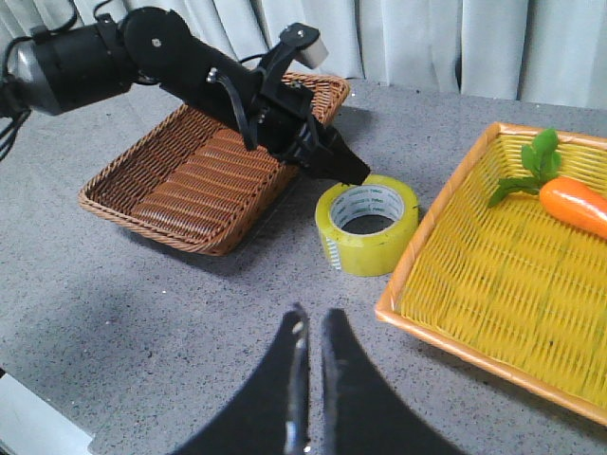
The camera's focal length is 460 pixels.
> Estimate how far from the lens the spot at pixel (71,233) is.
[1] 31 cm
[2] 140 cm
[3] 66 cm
[3]
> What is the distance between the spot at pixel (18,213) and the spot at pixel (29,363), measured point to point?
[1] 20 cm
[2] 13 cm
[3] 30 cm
[3]
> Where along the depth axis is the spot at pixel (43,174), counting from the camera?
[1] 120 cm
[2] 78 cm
[2]
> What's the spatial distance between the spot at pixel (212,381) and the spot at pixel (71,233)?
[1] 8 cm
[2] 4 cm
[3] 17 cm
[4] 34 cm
[4]
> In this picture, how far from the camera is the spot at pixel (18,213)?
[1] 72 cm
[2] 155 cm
[1]
